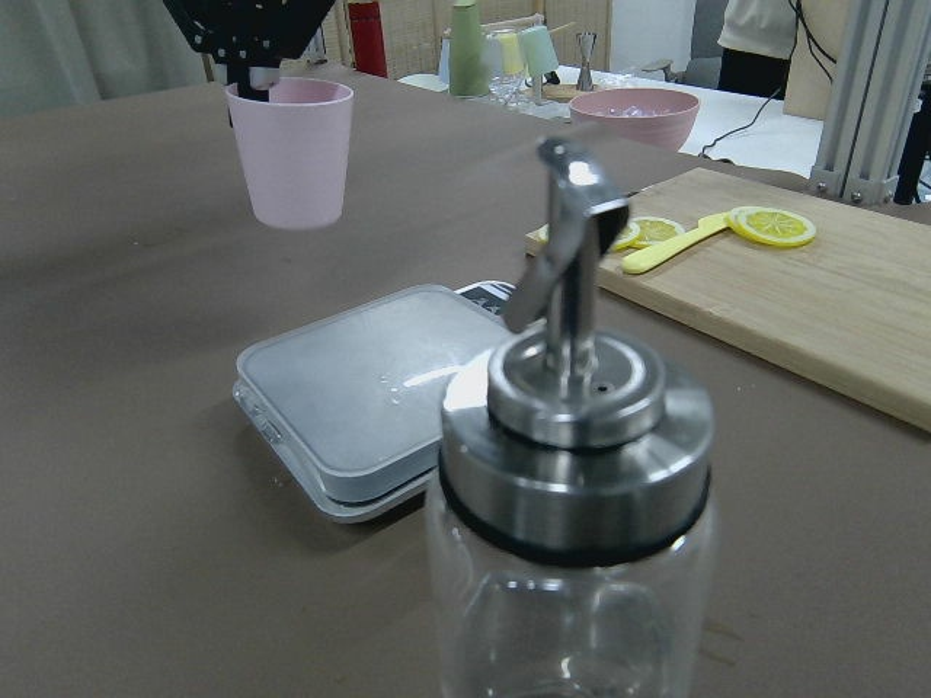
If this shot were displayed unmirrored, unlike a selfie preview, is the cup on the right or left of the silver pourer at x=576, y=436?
Left.

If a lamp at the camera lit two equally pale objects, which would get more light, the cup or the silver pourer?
The silver pourer.

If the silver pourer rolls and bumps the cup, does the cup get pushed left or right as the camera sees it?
Left.

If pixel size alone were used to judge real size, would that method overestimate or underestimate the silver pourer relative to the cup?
Overestimate.

